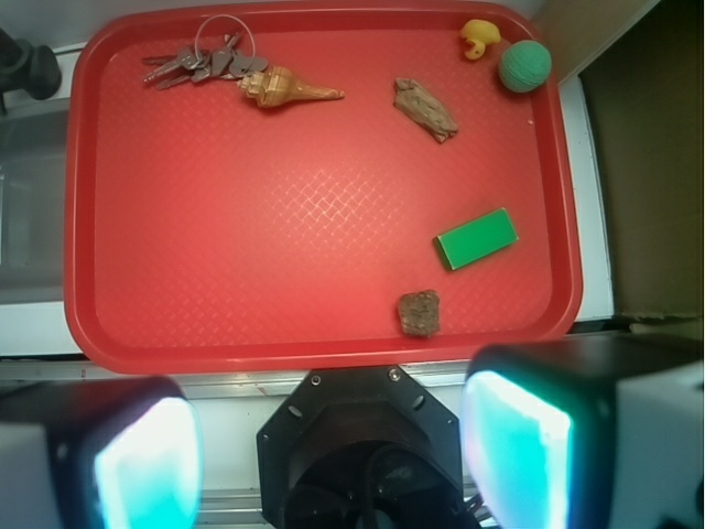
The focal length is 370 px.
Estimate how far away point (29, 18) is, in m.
0.27
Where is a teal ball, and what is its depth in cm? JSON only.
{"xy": [524, 63], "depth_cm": 27.4}
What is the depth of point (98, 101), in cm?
29.0
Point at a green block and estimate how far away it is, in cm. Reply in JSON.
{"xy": [476, 239], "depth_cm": 27.7}
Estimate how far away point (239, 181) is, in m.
0.29
